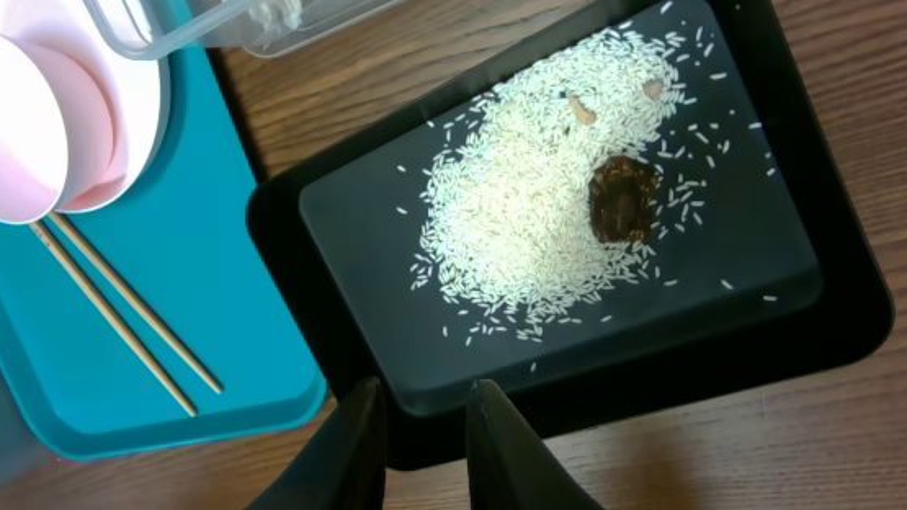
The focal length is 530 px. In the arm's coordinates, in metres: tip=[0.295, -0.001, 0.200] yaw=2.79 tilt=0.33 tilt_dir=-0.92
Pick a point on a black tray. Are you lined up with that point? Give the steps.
Black tray: pixel (695, 344)
Where the gripper would land: (530, 188)
Gap right in the picture ≈ 0.091 m
Gap up in the picture ≈ -0.077 m
Picture right, in the arm's axes = (cos(yaw), sin(yaw)) = (cos(2.79), sin(2.79)) = (-0.939, 0.344)
Picture up, in the arm's axes = (-sin(yaw), cos(yaw)) = (-0.344, -0.939)
Move = gap right · picture right + gap up · picture up = 0.091 · (-0.939, 0.344) + (-0.077) · (-0.344, -0.939) = (-0.059, 0.104) m
Goal = tip + move = (0.295, -0.001) + (-0.059, 0.104) = (0.236, 0.103) m
Distance to move = √((-0.059)² + 0.104²) = 0.120 m
Lined up (within 0.02 m)? 0.120 ≥ 0.02, so no
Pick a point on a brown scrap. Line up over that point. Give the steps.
Brown scrap: pixel (621, 185)
Where the gripper would land: (530, 188)
Gap right in the picture ≈ 0.046 m
Gap up in the picture ≈ 0.006 m
Picture right, in the arm's axes = (cos(yaw), sin(yaw)) = (cos(2.79), sin(2.79)) = (-0.939, 0.344)
Picture up, in the arm's axes = (-sin(yaw), cos(yaw)) = (-0.344, -0.939)
Move = gap right · picture right + gap up · picture up = 0.046 · (-0.939, 0.344) + 0.006 · (-0.344, -0.939) = (-0.045, 0.010) m
Goal = tip + move = (0.295, -0.001) + (-0.045, 0.010) = (0.250, 0.009) m
Distance to move = √((-0.045)² + 0.010²) = 0.046 m
Lined up already (within 0.02 m)? 0.046 ≥ 0.02, so no
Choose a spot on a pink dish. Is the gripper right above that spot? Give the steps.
Pink dish: pixel (12, 102)
Where the gripper would land: (530, 188)
Gap right in the picture ≈ -0.357 m
Gap up in the picture ≈ 0.039 m
Picture right, in the arm's axes = (cos(yaw), sin(yaw)) = (cos(2.79), sin(2.79)) = (-0.939, 0.344)
Picture up, in the arm's axes = (-sin(yaw), cos(yaw)) = (-0.344, -0.939)
Move = gap right · picture right + gap up · picture up = -0.357 · (-0.939, 0.344) + 0.039 · (-0.344, -0.939) = (0.322, -0.159) m
Goal = tip + move = (0.295, -0.001) + (0.322, -0.159) = (0.617, -0.160) m
Distance to move = √(0.322² + (-0.159)²) = 0.359 m
Lined up (within 0.02 m)? 0.359 ≥ 0.02, so no
